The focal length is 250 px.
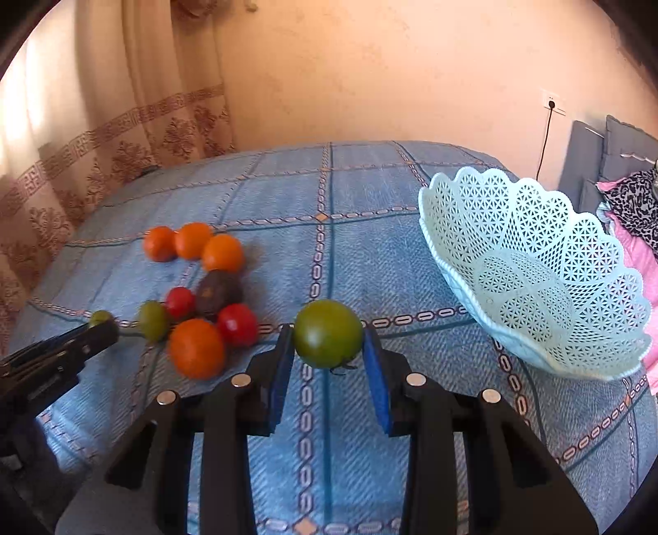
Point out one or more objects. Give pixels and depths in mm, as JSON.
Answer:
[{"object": "green tomato", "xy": [327, 333], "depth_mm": 105}, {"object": "orange", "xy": [197, 348], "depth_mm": 125}]

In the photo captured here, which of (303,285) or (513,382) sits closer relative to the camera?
(513,382)

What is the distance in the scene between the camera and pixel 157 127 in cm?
53.6

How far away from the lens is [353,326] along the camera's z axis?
4.32 inches

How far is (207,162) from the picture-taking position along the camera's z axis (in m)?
0.44

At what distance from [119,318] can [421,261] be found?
274mm

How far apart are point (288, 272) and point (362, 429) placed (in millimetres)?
128

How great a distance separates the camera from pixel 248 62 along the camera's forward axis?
0.73 m

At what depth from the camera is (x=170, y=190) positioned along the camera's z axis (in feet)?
1.13

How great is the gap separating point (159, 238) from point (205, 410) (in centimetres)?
20.4

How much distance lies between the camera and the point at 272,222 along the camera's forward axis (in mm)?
253

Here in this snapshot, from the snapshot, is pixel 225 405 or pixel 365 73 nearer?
pixel 225 405

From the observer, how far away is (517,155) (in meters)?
0.86

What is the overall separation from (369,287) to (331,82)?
38.00 inches

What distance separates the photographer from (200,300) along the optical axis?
0.17m

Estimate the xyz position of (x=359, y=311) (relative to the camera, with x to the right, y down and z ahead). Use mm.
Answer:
(22, 28, 169)

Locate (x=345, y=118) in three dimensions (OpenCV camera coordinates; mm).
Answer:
(78, -615, 896)

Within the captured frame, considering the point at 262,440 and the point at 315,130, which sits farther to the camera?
the point at 315,130
